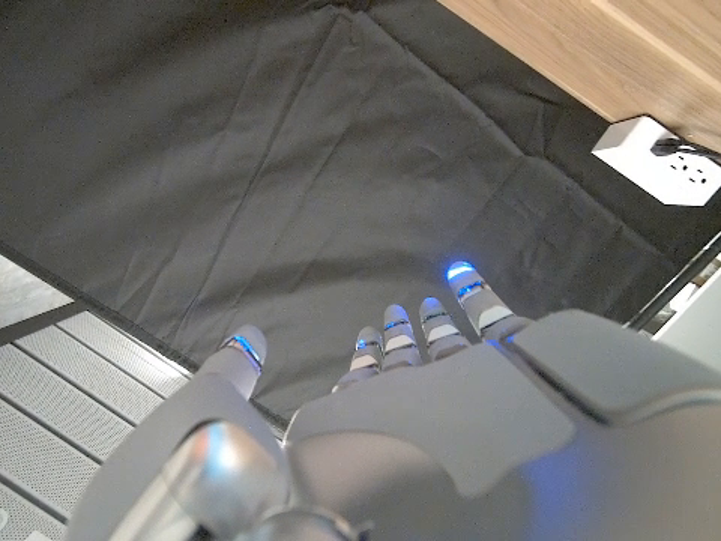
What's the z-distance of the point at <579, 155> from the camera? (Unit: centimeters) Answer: Somewhere near 64.9 cm.
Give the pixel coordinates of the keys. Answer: I don't see the keys anywhere in the frame.
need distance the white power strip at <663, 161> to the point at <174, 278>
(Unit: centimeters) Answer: My estimate is 86.2 cm.
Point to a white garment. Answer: I'd need a view that shows the white garment, and this one doesn't.
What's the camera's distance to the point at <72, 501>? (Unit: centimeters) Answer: Estimated at 95.9 cm.
